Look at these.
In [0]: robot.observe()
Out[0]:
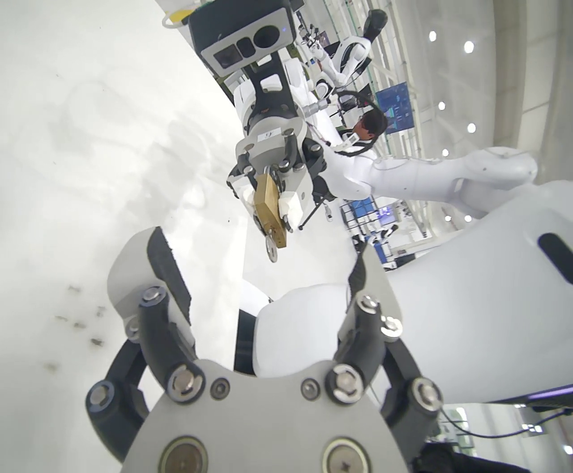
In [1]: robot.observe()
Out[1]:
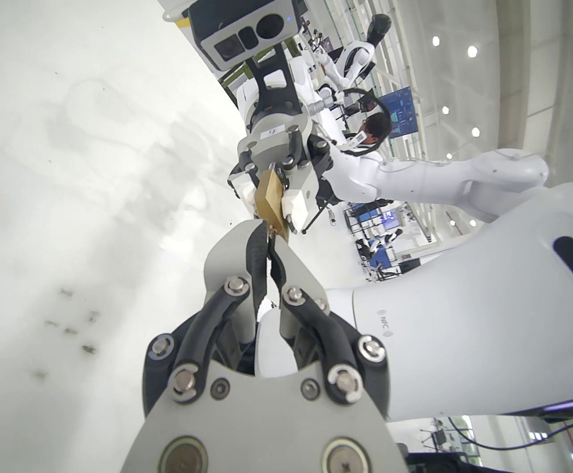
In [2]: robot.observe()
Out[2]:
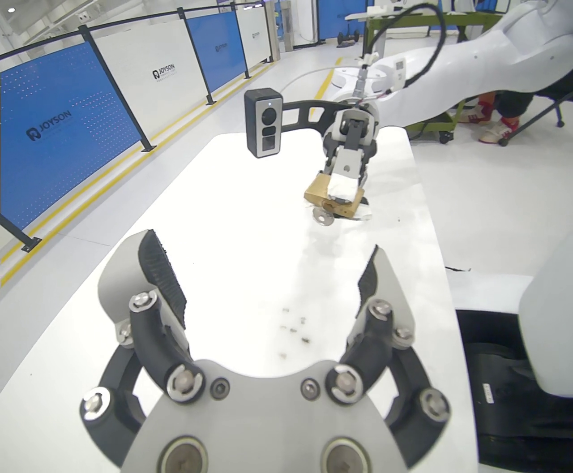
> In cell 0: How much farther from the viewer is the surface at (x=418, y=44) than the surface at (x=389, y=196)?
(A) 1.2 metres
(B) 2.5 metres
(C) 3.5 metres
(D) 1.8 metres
C
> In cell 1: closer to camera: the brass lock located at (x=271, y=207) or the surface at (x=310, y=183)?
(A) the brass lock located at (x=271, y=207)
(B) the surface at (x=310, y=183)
A
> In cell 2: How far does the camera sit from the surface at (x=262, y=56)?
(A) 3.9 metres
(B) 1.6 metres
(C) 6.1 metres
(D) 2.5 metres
A
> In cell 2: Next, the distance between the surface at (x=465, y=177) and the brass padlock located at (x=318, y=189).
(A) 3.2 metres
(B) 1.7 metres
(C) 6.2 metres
B
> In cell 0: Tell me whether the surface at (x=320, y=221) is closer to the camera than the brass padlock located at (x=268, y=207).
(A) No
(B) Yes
A
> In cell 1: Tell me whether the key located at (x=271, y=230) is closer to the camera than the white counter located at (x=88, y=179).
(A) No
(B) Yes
B
